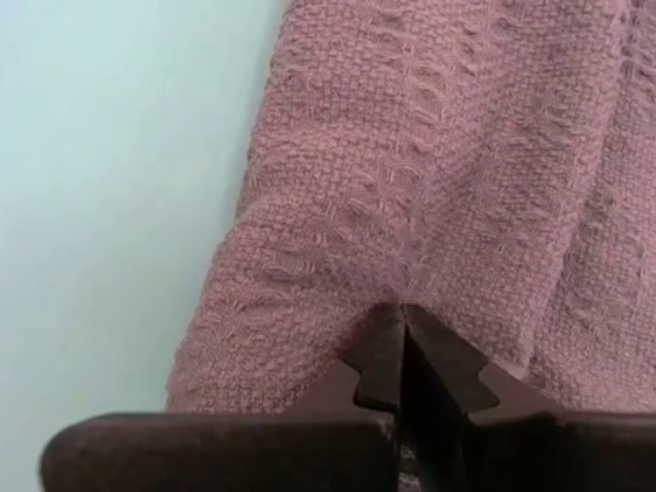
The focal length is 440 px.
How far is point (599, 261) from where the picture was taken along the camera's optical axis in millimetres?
116

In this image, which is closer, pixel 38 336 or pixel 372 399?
pixel 372 399

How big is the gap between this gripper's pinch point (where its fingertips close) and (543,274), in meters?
0.039

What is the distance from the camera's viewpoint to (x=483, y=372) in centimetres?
6.8

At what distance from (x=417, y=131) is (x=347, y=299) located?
0.149 feet

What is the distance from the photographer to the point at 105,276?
0.363 feet

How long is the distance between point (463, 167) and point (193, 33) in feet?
0.264

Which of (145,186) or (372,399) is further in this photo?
(145,186)

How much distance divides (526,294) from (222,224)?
0.079 meters

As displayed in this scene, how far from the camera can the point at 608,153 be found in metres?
0.122

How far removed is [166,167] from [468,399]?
0.300ft

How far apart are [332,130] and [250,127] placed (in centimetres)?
2.5

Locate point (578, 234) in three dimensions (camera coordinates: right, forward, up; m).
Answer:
(0.069, 0.117, 0.003)

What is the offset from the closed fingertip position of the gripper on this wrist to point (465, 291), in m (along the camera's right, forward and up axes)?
(0.017, 0.002, 0.007)

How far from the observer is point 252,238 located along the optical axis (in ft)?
0.331

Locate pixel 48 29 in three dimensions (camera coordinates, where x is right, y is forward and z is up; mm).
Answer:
(-71, 118, 56)

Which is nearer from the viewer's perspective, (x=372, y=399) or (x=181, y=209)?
(x=372, y=399)

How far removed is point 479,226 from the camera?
0.114m

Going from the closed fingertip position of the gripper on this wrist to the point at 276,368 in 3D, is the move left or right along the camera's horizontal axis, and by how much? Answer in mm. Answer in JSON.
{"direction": "left", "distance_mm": 29}

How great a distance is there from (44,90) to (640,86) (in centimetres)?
16.5

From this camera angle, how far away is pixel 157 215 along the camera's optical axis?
4.47 inches

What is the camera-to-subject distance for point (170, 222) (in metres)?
0.113

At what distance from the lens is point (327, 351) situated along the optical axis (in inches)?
3.95

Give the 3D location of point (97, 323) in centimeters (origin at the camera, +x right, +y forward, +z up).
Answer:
(-5.5, 10.9, -1.8)
